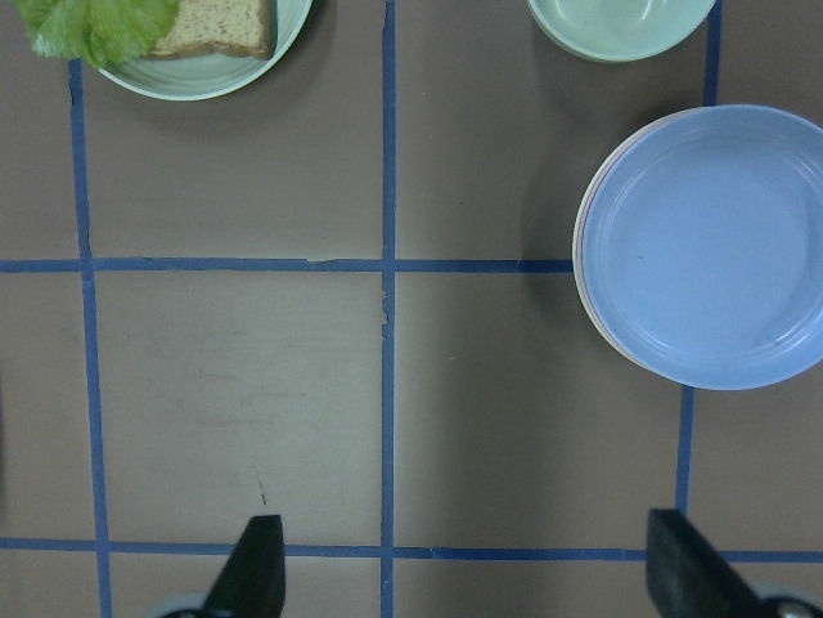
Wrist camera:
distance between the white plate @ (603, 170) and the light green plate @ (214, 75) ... 299 mm
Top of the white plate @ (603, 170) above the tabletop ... 29 mm
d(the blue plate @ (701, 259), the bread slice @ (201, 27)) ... 411 mm
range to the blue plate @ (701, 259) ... 458 mm
